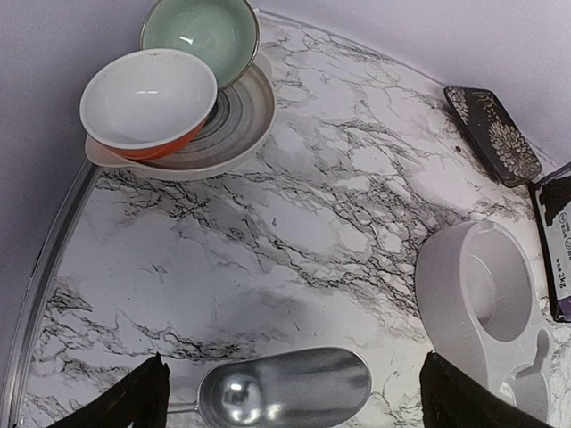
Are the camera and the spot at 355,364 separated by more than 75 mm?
Yes
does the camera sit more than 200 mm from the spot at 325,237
Yes
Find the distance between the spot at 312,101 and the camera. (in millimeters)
Approx. 346 mm
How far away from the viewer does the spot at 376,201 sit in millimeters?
Approx. 310 mm
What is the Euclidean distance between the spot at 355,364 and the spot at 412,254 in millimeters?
Approx. 159 mm
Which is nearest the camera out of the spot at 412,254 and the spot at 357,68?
The spot at 412,254
